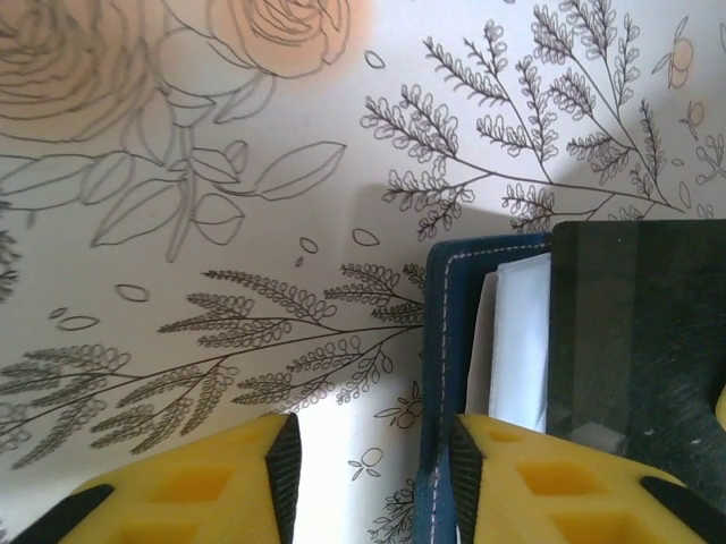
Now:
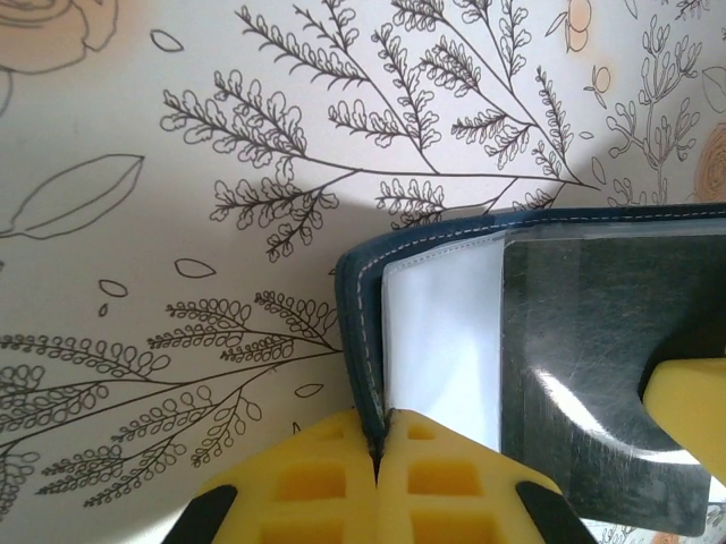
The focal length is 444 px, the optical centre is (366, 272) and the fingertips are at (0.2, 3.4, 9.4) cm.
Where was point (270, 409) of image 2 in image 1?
[399, 365]
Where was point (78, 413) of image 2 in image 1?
[269, 341]
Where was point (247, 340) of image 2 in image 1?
[392, 303]
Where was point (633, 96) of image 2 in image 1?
[722, 131]
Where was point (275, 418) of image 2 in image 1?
[401, 374]
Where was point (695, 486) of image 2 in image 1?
out of view
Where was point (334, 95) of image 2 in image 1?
[482, 110]
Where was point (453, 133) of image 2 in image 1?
[567, 149]
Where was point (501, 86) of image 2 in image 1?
[611, 113]
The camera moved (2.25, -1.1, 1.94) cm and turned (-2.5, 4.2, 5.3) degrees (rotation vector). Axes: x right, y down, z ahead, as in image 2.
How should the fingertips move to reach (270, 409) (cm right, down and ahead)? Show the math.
Match in image 1: (399, 365)
Lens distortion: small
With the camera's turn undone = (399, 365) rotated by (2.5, -4.2, -5.3) degrees = (374, 343)
Parallax in x = 374 - 270 = 104 px
Pixels from centre = 374 - 366 = 8 px
Depth = (focal length * move right - pixels from centre * move ahead) / parallax = (444 * 2.25 - 8 * 1.94) / 104 = (999 - 15.52) / 104 = 983.48 / 104 = 9.5 cm
Right of the camera = (x - centre x) * depth / focal length = (270 - 366) * 9.5 / 444 = -2.1 cm
Down from the camera = (y - centre y) * depth / focal length = (409 - 272) * 9.5 / 444 = 2.9 cm
From the fingertips = (right, down, depth) - fingertips = (-2.1, 2.9, 9.5) - (0.2, 3.4, 9.4) = (-2.3, -0.5, 0.1) cm
Is that point where the fingertips would close? maybe
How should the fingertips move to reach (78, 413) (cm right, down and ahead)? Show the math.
Match in image 1: (269, 341)
Lens distortion: small
With the camera's turn undone = (269, 341) rotated by (2.5, -4.2, -5.3) degrees = (241, 333)
Parallax in x = 241 - 78 = 163 px
Pixels from centre = 241 - 366 = -125 px
Depth = (focal length * move right - pixels from centre * move ahead) / parallax = (444 * 2.25 - (-125) * 1.94) / 163 = (999 - (-242.5)) / 163 = 1241.5 / 163 = 7.6 cm
Right of the camera = (x - centre x) * depth / focal length = (78 - 366) * 7.6 / 444 = -4.9 cm
Down from the camera = (y - centre y) * depth / focal length = (413 - 272) * 7.6 / 444 = 2.4 cm
From the fingertips = (right, down, depth) - fingertips = (-4.9, 2.4, 7.6) - (0.2, 3.4, 9.4) = (-5.1, -1.0, -1.8) cm
Is that point where the fingertips would close? no
